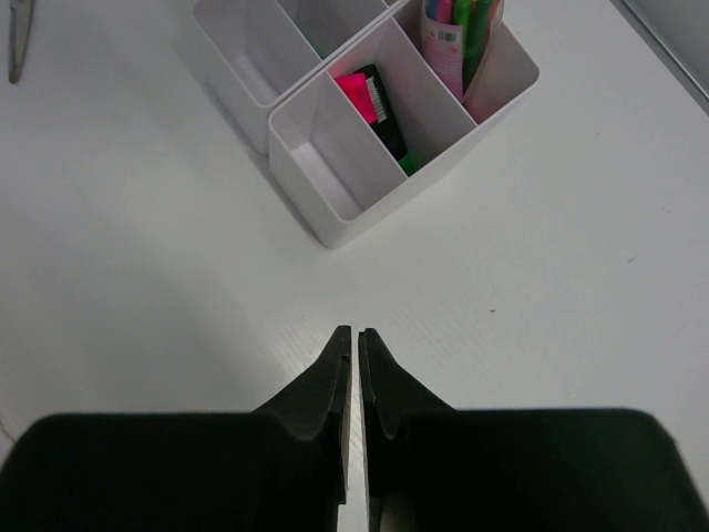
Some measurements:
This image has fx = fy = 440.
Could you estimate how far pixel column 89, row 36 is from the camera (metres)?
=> 0.352
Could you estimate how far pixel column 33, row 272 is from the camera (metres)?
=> 0.304
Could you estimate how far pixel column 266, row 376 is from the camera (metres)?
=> 0.323
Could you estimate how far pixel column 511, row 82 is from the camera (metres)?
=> 0.288
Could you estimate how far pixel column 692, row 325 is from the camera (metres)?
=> 0.419
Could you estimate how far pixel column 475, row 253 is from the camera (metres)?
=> 0.384
